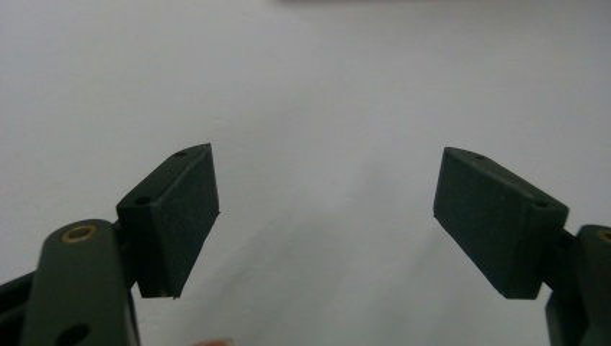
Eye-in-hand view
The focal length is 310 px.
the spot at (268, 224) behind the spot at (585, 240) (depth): 7.3 cm.
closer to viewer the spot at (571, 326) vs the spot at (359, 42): The spot at (571, 326).
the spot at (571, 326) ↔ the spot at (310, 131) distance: 12.2 cm.
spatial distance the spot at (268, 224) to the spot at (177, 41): 13.6 cm.
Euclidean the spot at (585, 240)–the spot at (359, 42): 16.0 cm.
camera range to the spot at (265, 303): 12.2 cm.
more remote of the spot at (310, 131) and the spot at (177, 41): The spot at (177, 41).
